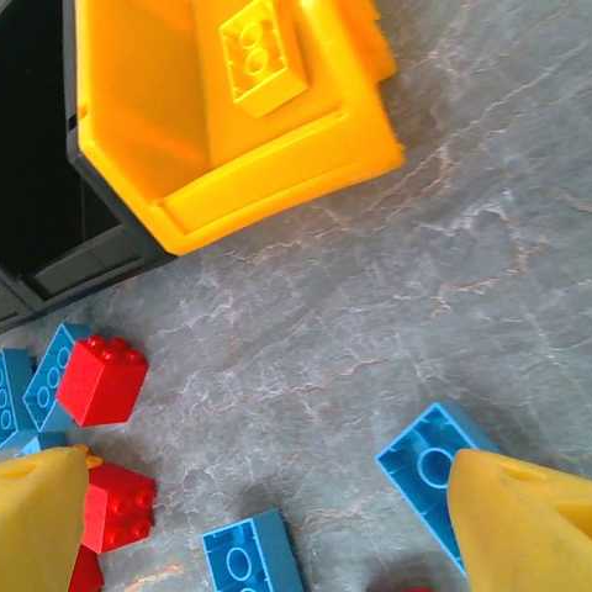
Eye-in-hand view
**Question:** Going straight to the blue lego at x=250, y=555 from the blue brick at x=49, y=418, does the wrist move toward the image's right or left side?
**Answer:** Right.

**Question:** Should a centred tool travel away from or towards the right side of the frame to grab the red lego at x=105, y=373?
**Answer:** Away from.

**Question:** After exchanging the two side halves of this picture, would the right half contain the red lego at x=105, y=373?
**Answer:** Yes.

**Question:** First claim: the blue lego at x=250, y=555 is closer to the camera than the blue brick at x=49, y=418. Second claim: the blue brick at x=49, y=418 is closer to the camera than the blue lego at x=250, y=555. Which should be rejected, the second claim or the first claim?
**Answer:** The second claim.

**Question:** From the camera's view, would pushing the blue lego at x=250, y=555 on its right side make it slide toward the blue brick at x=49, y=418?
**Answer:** Yes.

